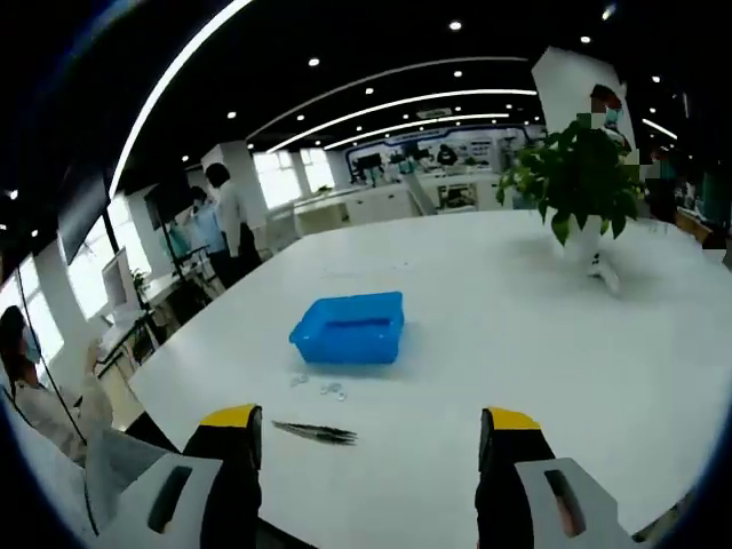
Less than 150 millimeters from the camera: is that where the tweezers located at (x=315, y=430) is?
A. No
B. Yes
A.
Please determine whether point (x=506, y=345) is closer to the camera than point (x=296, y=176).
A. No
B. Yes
B.
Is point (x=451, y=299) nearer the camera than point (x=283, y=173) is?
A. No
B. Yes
B.
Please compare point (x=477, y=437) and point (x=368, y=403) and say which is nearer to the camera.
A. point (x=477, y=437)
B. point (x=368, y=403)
A.
